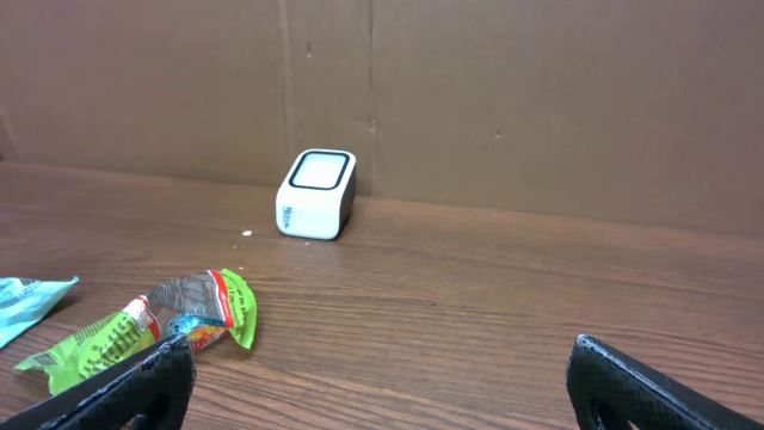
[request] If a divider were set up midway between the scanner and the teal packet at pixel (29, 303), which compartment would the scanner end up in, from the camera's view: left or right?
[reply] right
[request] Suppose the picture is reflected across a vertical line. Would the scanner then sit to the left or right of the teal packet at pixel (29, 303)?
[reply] left
